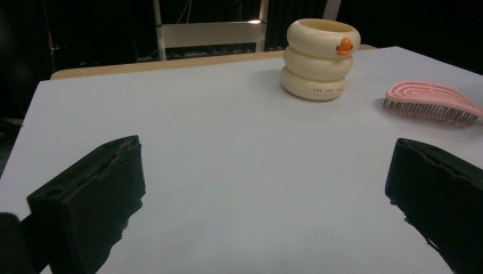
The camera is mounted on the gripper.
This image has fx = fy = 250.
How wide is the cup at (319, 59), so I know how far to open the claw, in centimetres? ~9.7 centimetres.
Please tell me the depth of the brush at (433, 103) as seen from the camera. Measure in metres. ~0.338 metres.
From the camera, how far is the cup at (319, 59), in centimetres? ~33.7 centimetres.
